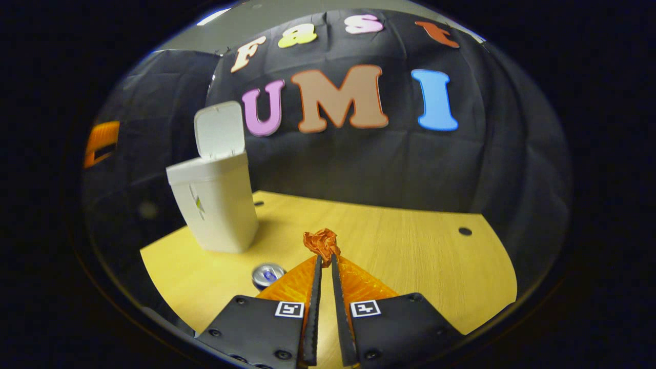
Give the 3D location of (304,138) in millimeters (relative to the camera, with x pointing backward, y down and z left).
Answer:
(-668, -297, 80)

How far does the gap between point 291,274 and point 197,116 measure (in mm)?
594

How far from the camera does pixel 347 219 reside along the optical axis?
0.590m

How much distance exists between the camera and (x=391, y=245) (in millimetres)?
434

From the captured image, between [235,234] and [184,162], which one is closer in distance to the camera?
[235,234]

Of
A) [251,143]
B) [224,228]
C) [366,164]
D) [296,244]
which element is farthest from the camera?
[251,143]

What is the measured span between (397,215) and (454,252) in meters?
0.278

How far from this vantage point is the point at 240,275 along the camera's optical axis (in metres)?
0.331

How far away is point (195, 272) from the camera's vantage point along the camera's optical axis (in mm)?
311

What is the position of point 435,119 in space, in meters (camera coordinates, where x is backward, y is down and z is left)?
(-0.439, -0.328, -0.400)

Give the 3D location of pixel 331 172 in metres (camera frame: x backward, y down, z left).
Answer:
(-0.702, -0.133, -0.034)

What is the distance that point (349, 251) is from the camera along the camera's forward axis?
0.424 m

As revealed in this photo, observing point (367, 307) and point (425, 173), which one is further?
point (425, 173)

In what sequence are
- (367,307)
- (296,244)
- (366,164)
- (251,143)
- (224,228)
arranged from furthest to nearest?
(251,143) → (366,164) → (296,244) → (224,228) → (367,307)

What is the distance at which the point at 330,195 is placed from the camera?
75.7cm

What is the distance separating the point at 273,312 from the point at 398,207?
69.2 centimetres

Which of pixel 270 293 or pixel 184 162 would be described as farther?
pixel 184 162

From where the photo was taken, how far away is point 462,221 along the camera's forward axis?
1.642 ft

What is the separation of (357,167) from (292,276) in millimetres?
599

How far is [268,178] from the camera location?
33.20 inches

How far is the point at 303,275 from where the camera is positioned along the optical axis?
112 mm

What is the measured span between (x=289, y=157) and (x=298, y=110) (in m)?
0.244

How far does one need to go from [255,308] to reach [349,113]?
664 mm
